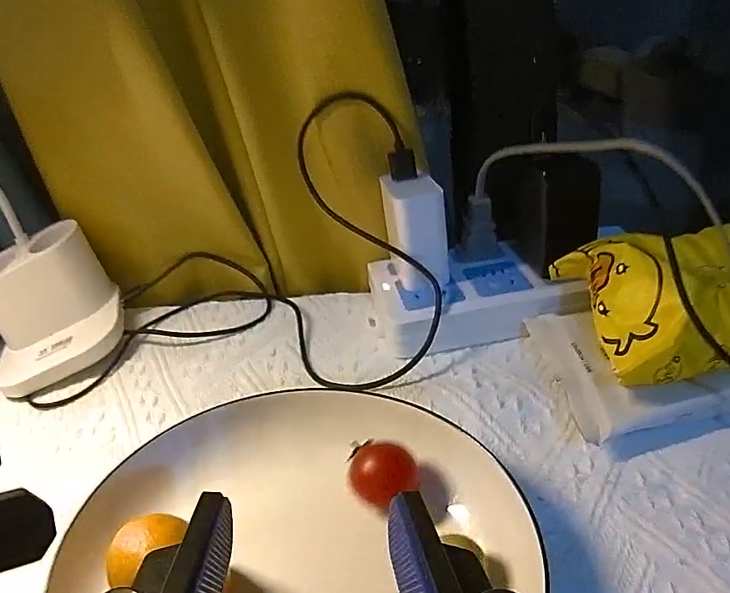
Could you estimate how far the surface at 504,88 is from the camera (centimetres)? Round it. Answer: 32 cm
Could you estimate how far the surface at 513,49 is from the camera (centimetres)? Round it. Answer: 31 cm
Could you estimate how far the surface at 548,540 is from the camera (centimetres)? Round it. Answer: 18 cm
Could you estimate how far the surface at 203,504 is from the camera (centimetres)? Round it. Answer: 10 cm
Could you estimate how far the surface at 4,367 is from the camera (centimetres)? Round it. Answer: 29 cm
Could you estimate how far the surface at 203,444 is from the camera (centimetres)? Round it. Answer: 21 cm
